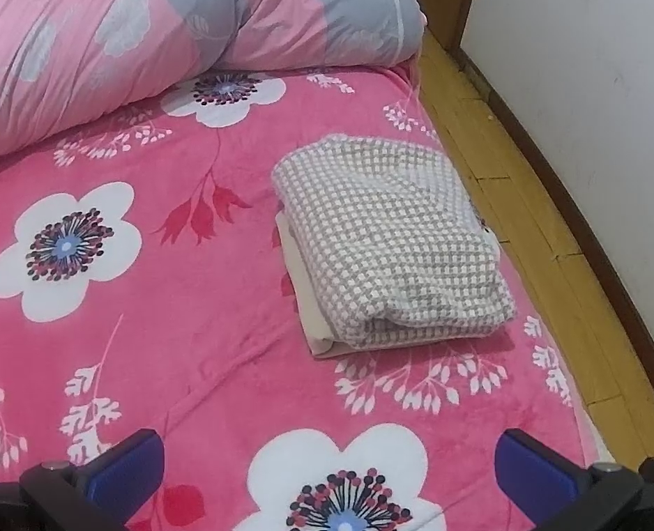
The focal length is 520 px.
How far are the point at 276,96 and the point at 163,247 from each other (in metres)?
0.427

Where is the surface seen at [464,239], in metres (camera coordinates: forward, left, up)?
(0.676, -0.174, 0.035)

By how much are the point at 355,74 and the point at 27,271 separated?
0.773 metres

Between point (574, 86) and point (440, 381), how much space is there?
52.30 inches

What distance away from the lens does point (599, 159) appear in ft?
4.903

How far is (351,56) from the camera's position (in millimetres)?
1102

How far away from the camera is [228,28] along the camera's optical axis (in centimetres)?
96.4

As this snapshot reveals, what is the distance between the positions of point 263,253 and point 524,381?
0.411 metres

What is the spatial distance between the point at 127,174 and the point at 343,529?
2.188ft

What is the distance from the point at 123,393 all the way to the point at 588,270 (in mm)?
1434

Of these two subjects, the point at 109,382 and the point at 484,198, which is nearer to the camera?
the point at 109,382

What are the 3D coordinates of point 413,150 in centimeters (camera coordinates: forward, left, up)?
(80.9, -13.1, 17.7)

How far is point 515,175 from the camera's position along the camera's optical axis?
5.930 feet

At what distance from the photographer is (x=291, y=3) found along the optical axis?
999 mm

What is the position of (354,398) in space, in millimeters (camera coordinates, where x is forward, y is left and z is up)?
(648, -34, -161)

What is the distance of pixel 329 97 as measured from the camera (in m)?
1.057

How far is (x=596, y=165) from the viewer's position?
4.959 feet

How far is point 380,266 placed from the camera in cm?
61.5

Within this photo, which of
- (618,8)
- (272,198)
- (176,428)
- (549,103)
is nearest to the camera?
(176,428)

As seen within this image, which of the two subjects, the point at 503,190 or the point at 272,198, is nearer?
the point at 272,198

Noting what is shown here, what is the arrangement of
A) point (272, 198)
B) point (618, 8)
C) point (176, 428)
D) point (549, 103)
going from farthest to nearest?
point (549, 103)
point (618, 8)
point (272, 198)
point (176, 428)

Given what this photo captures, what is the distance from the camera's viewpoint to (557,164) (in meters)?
1.718

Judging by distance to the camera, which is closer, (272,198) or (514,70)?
(272,198)
